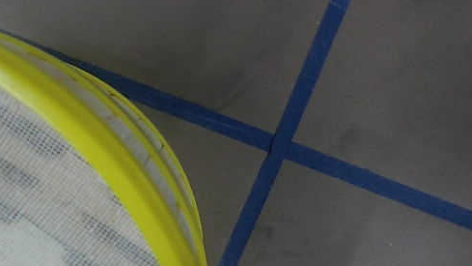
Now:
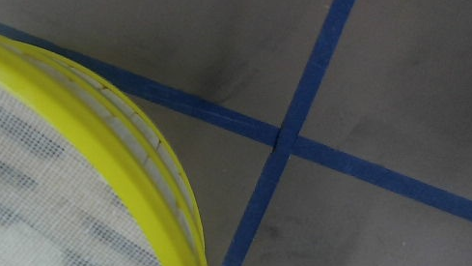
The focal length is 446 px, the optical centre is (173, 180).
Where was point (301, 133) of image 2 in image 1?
[294, 140]
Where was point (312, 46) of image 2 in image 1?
[304, 59]
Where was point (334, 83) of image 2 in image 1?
[324, 93]
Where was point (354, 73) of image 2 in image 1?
[343, 84]
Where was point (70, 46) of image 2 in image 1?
[80, 57]
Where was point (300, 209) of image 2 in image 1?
[293, 211]
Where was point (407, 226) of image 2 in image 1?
[394, 228]
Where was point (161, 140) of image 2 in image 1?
[164, 144]
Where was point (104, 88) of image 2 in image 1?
[112, 95]
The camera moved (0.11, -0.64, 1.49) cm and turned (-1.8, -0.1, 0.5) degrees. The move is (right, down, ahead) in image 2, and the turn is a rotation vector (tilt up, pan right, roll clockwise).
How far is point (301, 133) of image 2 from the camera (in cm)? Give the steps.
Same point in image 1: (294, 140)
Lens distortion: small
Corrected for the turn = (294, 140) rotated by (1.8, 0.1, -0.5) degrees = (295, 125)
Parallax in y = 125 - 133 = -8 px, too small to triangulate
Depth by eye ≈ 22.5 cm
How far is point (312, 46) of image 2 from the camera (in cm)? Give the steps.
Same point in image 1: (304, 59)
Lens distortion: small
Corrected for the turn = (304, 59) rotated by (1.8, 0.1, -0.5) degrees = (305, 43)
Parallax in x = 305 - 312 = -7 px, too small to triangulate
Depth by eye ≈ 21.6 cm
